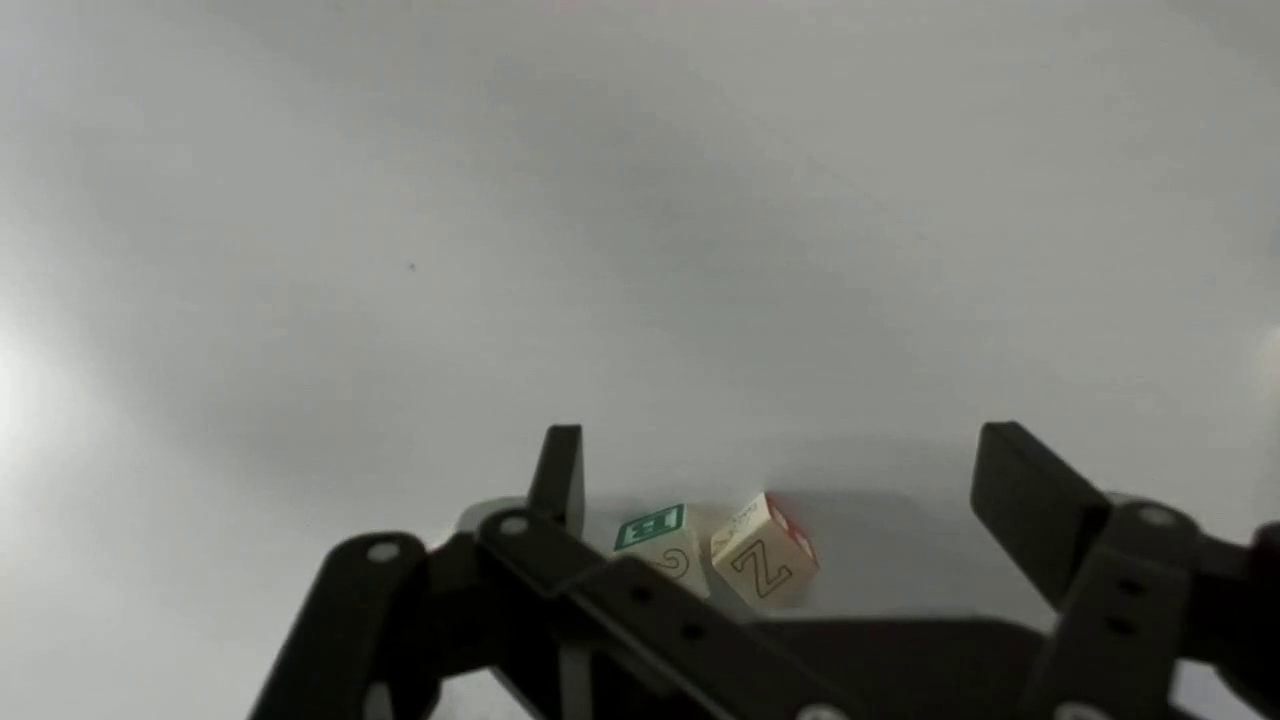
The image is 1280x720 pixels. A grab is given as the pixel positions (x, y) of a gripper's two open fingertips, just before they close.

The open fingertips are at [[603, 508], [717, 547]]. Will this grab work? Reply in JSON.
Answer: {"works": false, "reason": "finger_hits_object"}

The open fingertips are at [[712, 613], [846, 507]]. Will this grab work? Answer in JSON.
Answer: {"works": true}

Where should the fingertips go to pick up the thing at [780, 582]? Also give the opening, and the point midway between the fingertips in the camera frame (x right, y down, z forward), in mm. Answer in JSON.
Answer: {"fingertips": [[742, 632], [773, 442]], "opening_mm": 84, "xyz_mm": [47, 73, 305]}

